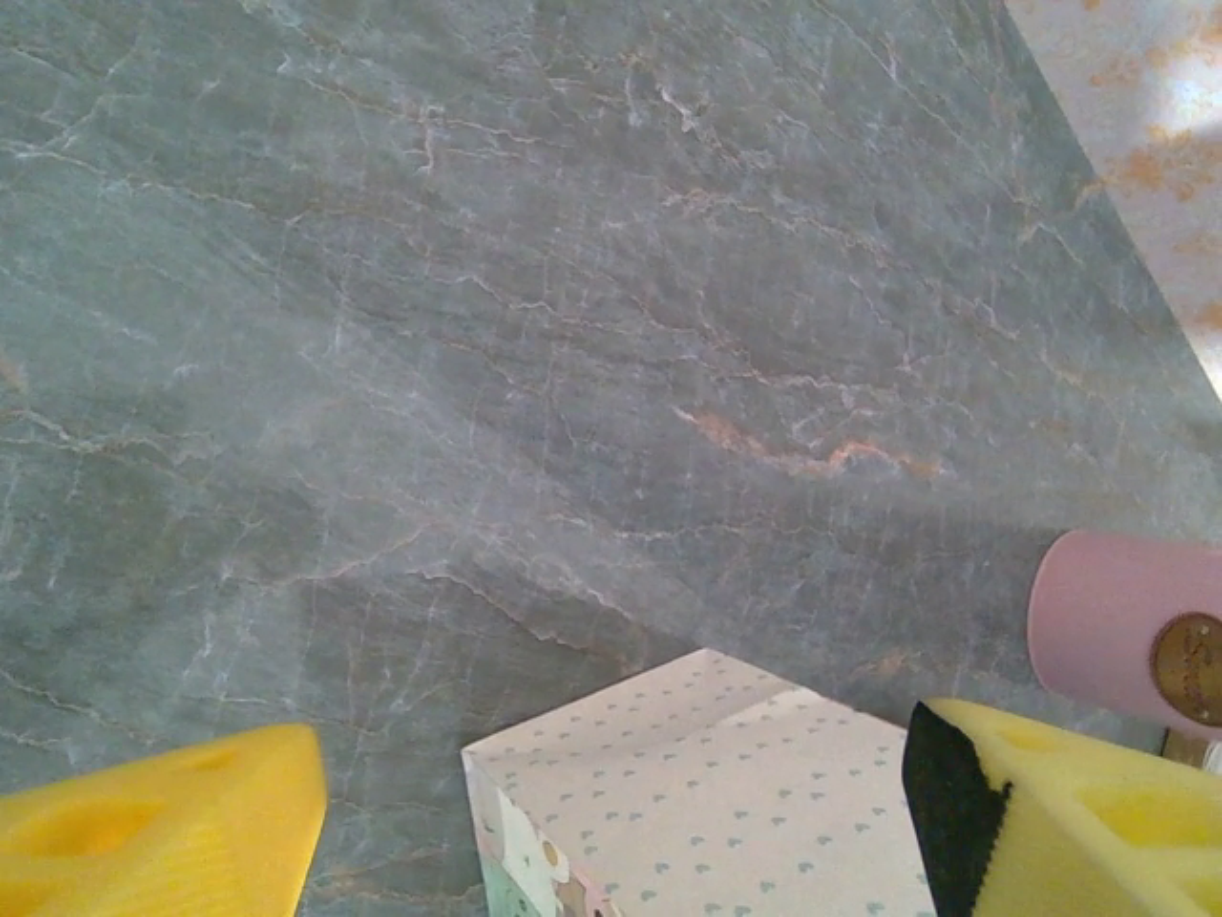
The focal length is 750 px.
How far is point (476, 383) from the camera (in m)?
0.255
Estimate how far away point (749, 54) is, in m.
0.313
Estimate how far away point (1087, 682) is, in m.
0.427
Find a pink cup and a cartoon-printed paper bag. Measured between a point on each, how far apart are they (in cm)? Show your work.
Pink cup: pixel (1127, 610), depth ~ 40.3 cm
Cartoon-printed paper bag: pixel (701, 788), depth ~ 21.3 cm
Offset in the image plane ~ 25.7 cm
Depth offset = 40.3 - 21.3 = 19.0 cm
Total distance = sqrt(offset in the image plane**2 + depth offset**2) = sqrt(25.7**2 + 19.0**2) = 32.0 cm
